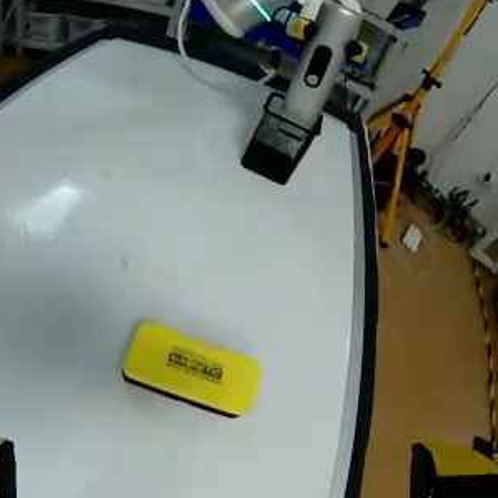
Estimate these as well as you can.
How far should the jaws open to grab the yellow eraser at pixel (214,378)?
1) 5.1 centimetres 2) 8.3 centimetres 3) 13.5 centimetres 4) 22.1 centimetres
1
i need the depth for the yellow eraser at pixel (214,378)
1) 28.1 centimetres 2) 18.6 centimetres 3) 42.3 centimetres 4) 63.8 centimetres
1
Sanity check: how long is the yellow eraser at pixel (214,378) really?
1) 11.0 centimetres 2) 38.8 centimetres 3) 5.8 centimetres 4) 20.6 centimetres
1
